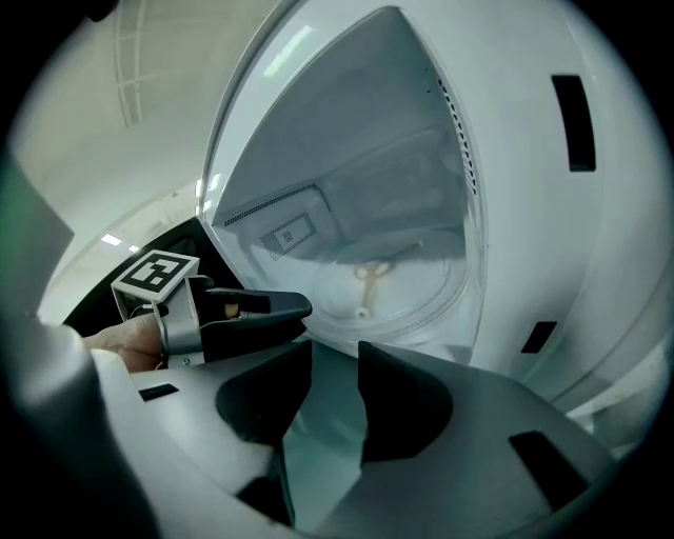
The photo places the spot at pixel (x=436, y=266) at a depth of 19.0cm.
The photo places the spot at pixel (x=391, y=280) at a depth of 21.4cm.
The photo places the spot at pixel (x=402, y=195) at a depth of 28.3cm.
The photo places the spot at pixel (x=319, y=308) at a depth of 24.0cm.
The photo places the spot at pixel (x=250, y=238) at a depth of 25.8cm.
